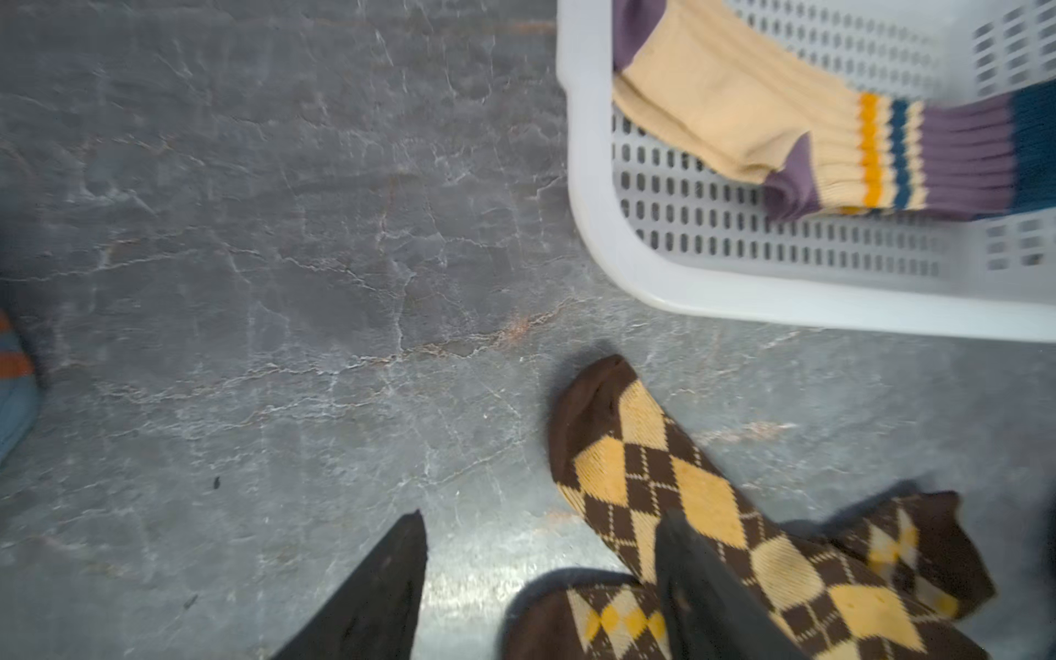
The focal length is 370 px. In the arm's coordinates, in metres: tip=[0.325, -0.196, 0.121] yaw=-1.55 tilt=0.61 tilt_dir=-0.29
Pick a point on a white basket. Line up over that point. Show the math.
White basket: at (680, 237)
Where the gripper would land: (490, 448)
Gap right in the image ~ 0.114 m
Gap up in the image ~ 0.115 m
Image right, in the arm's axes = (cos(yaw), sin(yaw)) = (cos(-1.55), sin(-1.55)) = (0.021, -1.000)
Image up, in the arm's axes = (-sin(yaw), cos(yaw)) = (1.000, 0.021)
Move = gap right * image right + gap up * image up = 0.114 * (0.021, -1.000) + 0.115 * (1.000, 0.021) = (0.117, -0.112) m
New position = tip + move = (0.325, -0.196) + (0.117, -0.112) = (0.442, -0.308) m
Length of the move = sqrt(0.117**2 + (-0.112)**2) = 0.162 m
Lined up before moving (within 0.02 m)? 0.162 >= 0.02, so no
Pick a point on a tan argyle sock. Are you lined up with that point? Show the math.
Tan argyle sock: at (628, 468)
Where the gripper would land: (490, 448)
Gap right in the image ~ 0.076 m
Gap up in the image ~ -0.012 m
Image right, in the arm's axes = (cos(yaw), sin(yaw)) = (cos(-1.55), sin(-1.55)) = (0.021, -1.000)
Image up, in the arm's axes = (-sin(yaw), cos(yaw)) = (1.000, 0.021)
Move = gap right * image right + gap up * image up = 0.076 * (0.021, -1.000) + (-0.012) * (1.000, 0.021) = (-0.010, -0.076) m
New position = tip + move = (0.325, -0.196) + (-0.010, -0.076) = (0.315, -0.272) m
Length of the move = sqrt((-0.010)**2 + (-0.076)**2) = 0.077 m
Lined up (within 0.02 m)? 0.077 >= 0.02, so no
